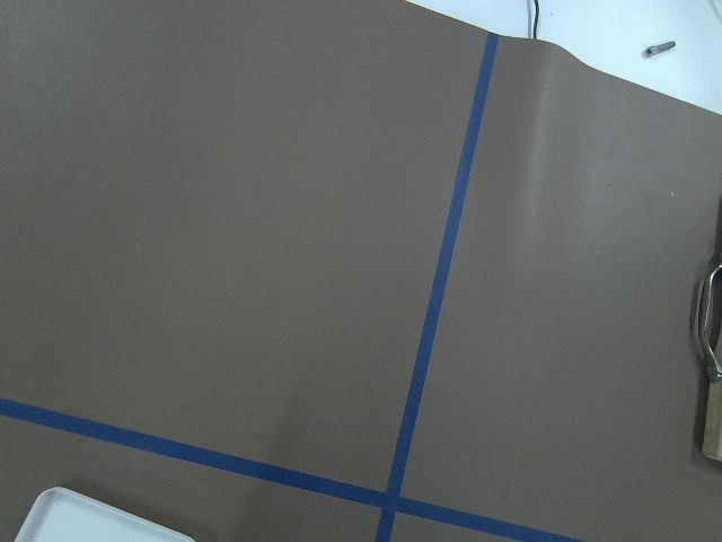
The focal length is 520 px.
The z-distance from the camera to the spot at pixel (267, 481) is 35.5 cm.
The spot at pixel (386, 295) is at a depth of 39.8 cm.
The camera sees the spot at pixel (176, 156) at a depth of 39.2 cm.
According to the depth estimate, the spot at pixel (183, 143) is 39.5 cm from the camera.
